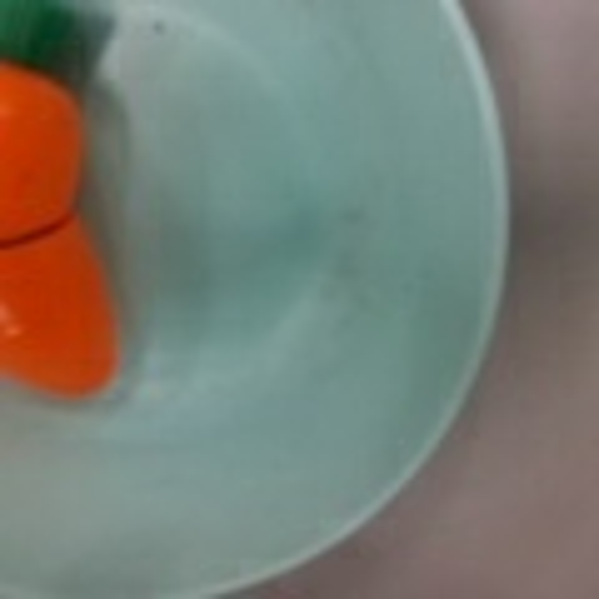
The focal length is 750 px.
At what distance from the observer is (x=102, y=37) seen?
0.499ft

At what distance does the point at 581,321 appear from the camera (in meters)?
0.162

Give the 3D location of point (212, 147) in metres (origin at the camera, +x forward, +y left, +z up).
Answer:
(0.155, 0.023, 0.036)

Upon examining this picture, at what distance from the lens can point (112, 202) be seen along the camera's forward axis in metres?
0.160

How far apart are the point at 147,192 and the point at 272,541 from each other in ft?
0.249

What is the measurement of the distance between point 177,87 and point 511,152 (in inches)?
2.68

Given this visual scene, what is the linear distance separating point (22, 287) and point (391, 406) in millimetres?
78

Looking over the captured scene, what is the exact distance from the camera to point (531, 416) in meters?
0.168

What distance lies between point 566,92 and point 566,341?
0.051 m

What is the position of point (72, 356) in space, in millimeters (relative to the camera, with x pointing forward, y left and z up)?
(160, 53, -7)

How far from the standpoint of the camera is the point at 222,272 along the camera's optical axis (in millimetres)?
162

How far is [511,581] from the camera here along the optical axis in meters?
0.177

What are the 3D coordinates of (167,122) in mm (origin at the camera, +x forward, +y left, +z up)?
(155, 32, 41)

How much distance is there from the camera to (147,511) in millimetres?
152

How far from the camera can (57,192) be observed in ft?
0.501

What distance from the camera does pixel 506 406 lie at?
167 millimetres

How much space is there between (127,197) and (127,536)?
6.9 cm
